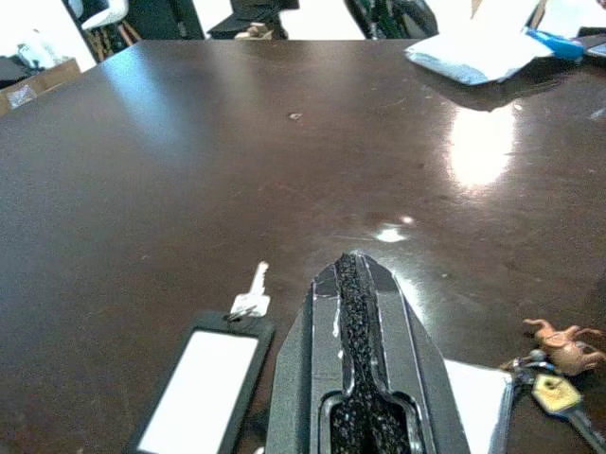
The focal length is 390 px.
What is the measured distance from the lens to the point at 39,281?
0.343 m

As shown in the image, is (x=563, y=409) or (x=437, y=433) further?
(x=563, y=409)

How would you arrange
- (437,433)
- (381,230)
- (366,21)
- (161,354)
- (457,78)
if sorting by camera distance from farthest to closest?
(366,21)
(457,78)
(381,230)
(161,354)
(437,433)

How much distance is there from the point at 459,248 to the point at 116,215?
0.329m

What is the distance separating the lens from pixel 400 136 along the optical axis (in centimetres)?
40.8

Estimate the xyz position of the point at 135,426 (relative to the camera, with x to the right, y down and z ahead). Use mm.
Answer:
(-103, 117, 233)

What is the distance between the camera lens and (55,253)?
0.368m

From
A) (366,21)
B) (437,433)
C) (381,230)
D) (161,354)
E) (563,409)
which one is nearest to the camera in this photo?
(437,433)

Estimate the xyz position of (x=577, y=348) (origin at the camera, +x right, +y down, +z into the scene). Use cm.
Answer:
(14.7, 6.4, 21.0)

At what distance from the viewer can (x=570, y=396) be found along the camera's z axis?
0.663 feet

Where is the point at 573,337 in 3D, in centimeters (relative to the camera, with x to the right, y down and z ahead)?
(15.2, 6.1, 22.1)

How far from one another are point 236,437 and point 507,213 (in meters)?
0.251

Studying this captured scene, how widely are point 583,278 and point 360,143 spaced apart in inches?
9.39

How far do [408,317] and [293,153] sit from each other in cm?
35.8

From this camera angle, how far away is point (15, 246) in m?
0.389

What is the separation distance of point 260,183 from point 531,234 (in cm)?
24.4

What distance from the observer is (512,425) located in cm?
19.8

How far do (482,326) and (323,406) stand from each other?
20.3 centimetres

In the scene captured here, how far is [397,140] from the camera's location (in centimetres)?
40.5

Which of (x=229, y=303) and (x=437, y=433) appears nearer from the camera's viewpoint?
(x=437, y=433)

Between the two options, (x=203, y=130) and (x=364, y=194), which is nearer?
(x=364, y=194)

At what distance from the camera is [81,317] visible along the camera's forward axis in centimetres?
30.3

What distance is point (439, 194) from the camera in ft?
1.091
